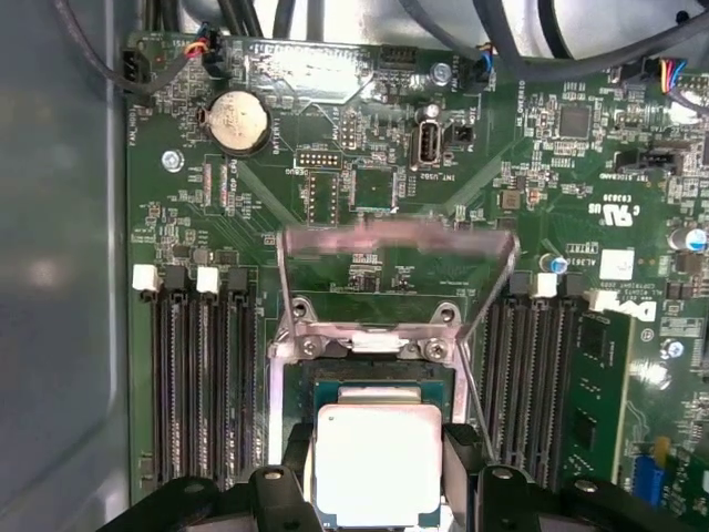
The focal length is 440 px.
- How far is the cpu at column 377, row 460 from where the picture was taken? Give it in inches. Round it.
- 6 in
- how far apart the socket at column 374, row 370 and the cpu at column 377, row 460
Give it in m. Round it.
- 0.03 m
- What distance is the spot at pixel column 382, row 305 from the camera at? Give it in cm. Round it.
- 17 cm
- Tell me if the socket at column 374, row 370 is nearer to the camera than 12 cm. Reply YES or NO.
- NO
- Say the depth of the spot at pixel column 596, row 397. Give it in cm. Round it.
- 15 cm
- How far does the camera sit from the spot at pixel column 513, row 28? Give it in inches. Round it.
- 7 in
